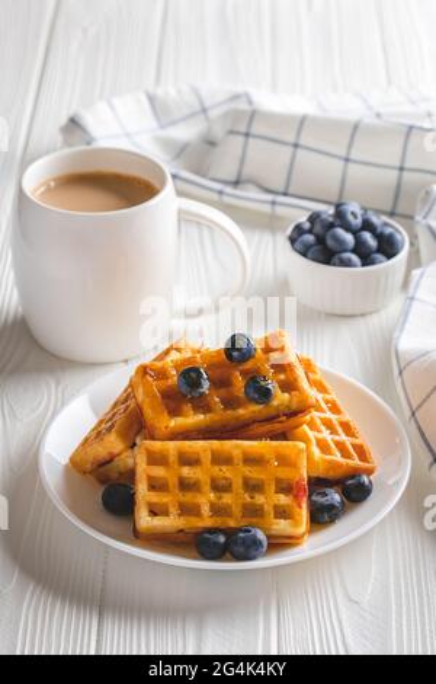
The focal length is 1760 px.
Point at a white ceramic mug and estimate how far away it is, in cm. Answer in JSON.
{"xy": [102, 258], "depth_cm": 98.8}
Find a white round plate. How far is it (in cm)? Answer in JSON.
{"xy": [182, 555], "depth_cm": 85.5}
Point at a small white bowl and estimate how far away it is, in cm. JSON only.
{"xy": [348, 281], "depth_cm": 106.8}
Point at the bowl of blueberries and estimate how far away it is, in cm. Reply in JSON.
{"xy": [348, 259], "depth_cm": 107.1}
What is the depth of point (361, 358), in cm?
104.1
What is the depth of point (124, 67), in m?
1.361
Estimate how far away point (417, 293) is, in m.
1.047
